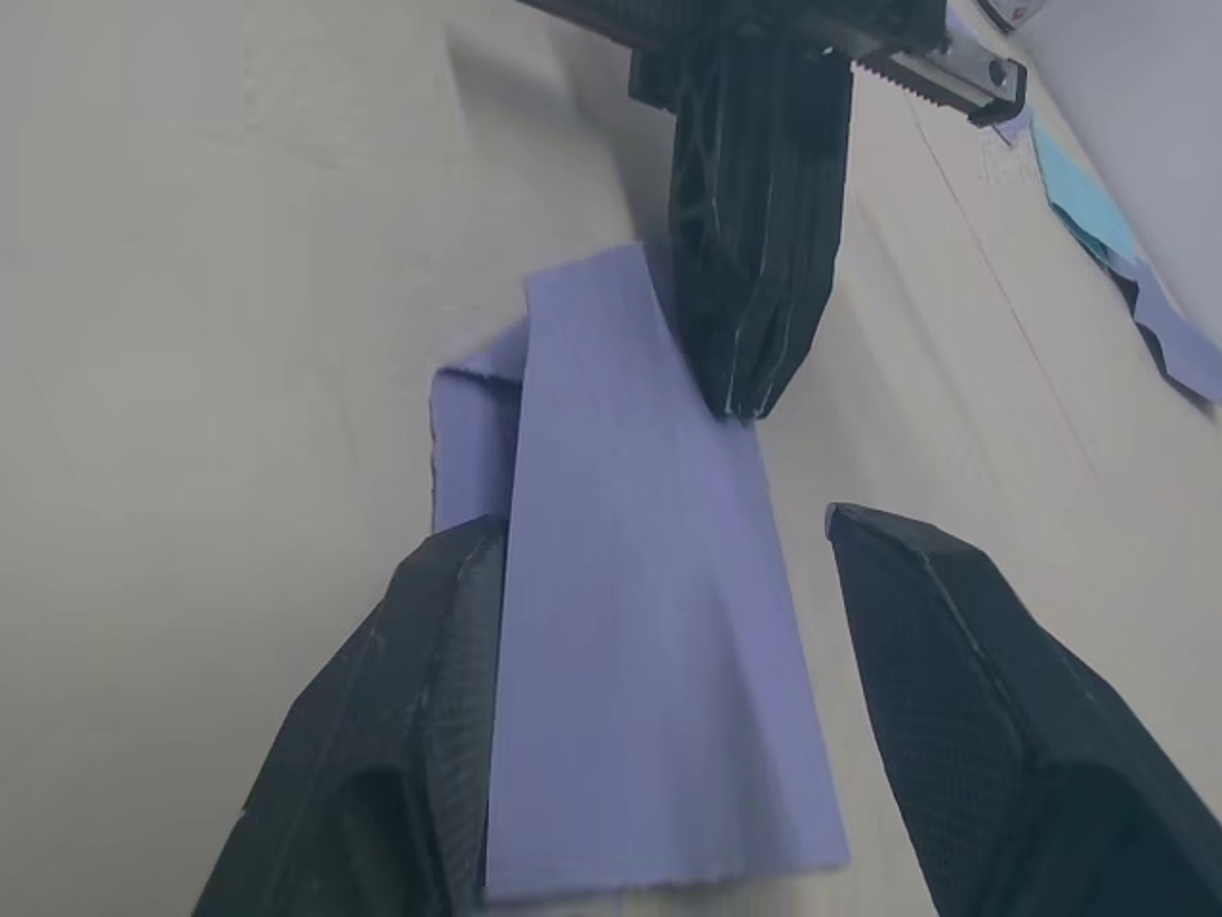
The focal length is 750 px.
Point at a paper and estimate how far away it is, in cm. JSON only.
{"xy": [659, 755], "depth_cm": 10.7}
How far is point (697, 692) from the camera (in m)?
0.116
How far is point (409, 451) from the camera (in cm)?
11.5
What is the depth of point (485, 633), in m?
0.081
